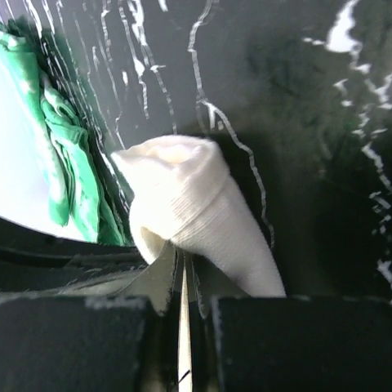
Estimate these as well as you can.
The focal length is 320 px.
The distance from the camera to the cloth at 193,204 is 10.5 cm.
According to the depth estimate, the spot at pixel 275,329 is 3.2 cm from the camera.
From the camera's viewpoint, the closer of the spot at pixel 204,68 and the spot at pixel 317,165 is the spot at pixel 317,165.
